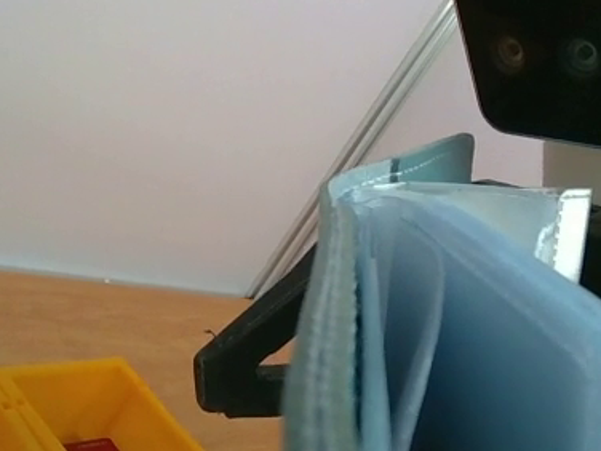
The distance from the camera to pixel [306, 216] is 103.9 cm.
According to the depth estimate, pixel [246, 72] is 81.4 cm from the camera.
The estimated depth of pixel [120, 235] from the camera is 82.9 cm.
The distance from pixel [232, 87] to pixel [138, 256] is 26.2 cm.
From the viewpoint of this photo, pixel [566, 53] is 12.1 cm away.
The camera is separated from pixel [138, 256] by 86.9 cm.
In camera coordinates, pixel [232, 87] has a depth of 81.2 cm.
